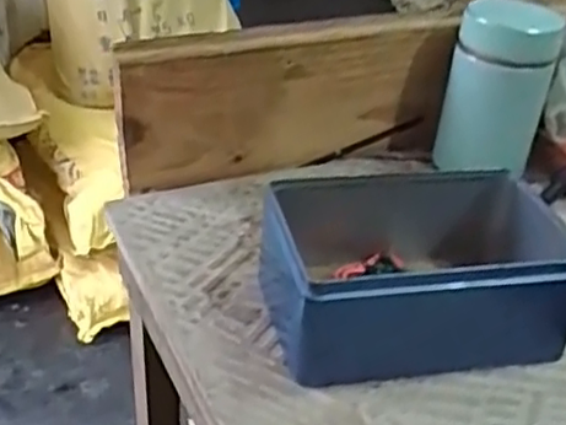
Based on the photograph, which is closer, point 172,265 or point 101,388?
point 172,265

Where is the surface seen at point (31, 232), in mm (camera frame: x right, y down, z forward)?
(-482, 39, 1558)

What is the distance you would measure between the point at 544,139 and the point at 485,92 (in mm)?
73

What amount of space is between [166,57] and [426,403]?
249 millimetres

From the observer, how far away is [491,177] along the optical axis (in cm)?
46.6

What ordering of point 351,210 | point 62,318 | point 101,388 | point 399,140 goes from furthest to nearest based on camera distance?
1. point 62,318
2. point 101,388
3. point 399,140
4. point 351,210

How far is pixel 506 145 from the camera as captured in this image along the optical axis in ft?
1.88

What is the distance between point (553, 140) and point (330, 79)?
0.17 m

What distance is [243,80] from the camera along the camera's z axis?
518 mm

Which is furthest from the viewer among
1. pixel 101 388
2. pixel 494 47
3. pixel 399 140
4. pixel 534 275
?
pixel 101 388

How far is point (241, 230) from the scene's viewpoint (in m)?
0.50

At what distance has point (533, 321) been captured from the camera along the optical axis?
401 mm

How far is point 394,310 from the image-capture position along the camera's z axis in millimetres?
370

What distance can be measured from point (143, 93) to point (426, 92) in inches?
8.19

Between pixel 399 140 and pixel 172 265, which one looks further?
pixel 399 140

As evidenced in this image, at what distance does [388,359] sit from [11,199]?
1.34 m

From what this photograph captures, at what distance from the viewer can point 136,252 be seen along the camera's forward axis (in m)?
0.48

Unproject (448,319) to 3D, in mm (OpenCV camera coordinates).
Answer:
(76, 49, 378)

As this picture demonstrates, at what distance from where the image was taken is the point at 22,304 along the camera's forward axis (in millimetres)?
1737

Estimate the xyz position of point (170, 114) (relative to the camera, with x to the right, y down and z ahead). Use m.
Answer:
(-0.071, -0.062, 0.517)

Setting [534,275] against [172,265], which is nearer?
[534,275]

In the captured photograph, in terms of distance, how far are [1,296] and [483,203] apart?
1.46 meters

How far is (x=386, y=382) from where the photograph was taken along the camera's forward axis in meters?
0.39
